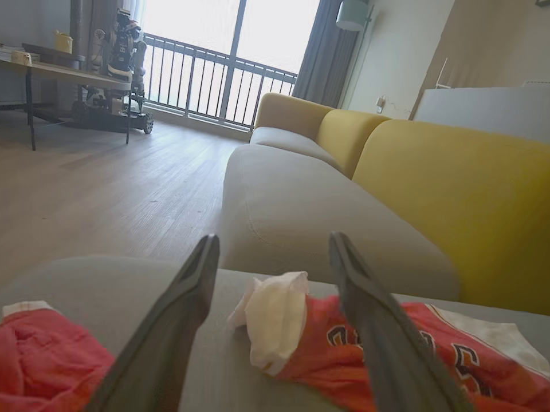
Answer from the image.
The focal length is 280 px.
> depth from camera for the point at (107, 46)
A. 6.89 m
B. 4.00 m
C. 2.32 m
C
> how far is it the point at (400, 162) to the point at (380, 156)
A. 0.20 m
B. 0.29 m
A
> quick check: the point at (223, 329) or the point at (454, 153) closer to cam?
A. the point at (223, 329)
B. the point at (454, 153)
A
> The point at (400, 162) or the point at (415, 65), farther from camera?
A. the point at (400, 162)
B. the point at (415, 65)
B
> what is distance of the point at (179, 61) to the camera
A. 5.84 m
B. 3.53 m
B
